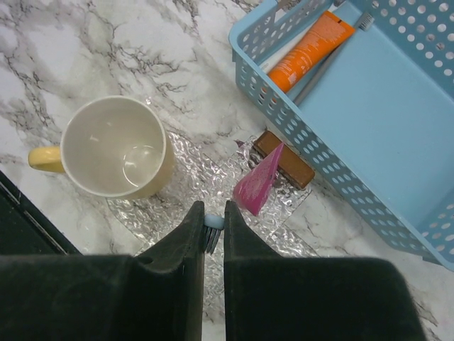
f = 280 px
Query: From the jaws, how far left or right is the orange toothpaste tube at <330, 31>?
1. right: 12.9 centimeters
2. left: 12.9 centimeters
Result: 1
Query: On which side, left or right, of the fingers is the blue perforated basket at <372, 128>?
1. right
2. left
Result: 1
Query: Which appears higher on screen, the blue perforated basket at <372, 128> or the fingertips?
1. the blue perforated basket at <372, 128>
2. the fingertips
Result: 1
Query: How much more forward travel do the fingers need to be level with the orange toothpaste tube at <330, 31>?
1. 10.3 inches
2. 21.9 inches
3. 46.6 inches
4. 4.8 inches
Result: 1
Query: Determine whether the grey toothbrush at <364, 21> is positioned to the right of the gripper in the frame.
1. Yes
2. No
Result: 1
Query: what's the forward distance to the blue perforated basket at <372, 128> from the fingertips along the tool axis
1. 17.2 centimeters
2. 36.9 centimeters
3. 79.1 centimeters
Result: 1
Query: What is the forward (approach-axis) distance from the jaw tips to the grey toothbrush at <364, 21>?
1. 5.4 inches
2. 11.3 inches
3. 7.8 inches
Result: 2
